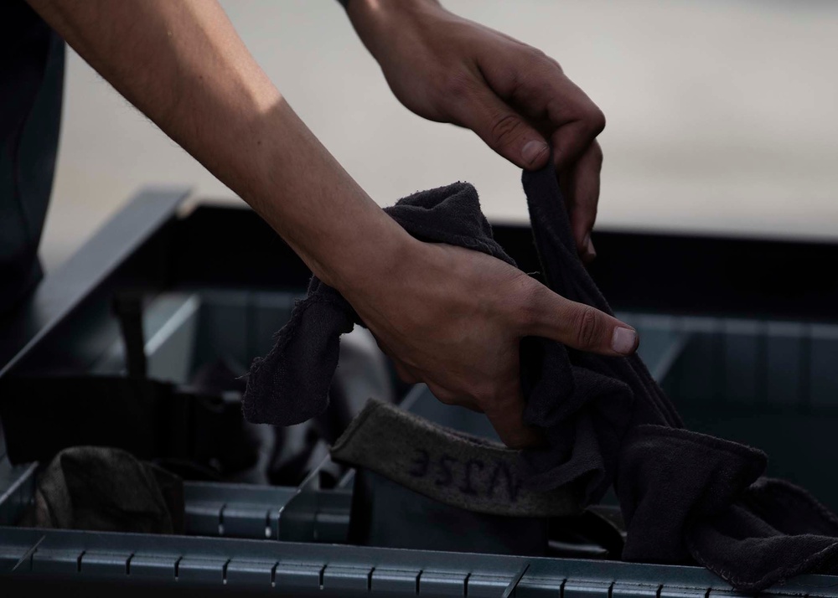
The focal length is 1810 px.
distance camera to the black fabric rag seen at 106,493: 1.121 meters
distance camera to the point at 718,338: 1.462 meters
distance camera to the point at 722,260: 1.492 meters
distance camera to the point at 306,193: 0.980 meters
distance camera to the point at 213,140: 0.973 meters
